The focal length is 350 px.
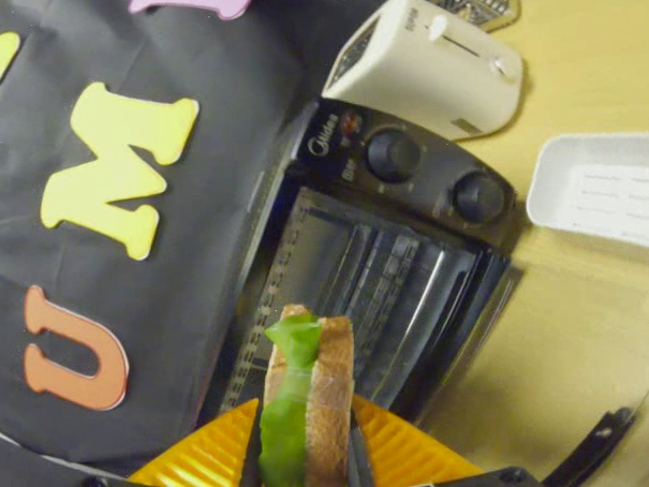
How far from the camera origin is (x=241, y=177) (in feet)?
2.08

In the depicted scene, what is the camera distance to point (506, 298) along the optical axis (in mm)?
264

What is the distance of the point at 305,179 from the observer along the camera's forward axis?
19.1cm

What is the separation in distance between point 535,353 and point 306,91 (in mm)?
624

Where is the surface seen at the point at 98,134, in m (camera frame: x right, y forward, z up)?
(-0.460, 0.570, 0.268)

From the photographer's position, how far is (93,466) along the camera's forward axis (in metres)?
0.63

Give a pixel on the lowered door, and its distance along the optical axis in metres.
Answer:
[564,357], 0.191 metres

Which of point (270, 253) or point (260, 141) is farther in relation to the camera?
point (260, 141)

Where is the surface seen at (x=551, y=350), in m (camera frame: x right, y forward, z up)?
(0.173, 0.205, -0.086)

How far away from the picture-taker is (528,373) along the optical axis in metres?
0.22

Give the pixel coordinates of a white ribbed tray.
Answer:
(639, 191)

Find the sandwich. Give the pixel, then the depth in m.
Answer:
(328, 373), 0.116 m

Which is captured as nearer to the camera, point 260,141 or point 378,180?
point 378,180

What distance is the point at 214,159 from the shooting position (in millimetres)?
620

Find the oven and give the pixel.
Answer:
[387, 239]

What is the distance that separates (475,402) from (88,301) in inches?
29.51

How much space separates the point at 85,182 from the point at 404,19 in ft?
2.20

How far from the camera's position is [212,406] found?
196mm

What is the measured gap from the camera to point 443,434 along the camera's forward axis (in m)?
0.25

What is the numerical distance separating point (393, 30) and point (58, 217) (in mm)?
729
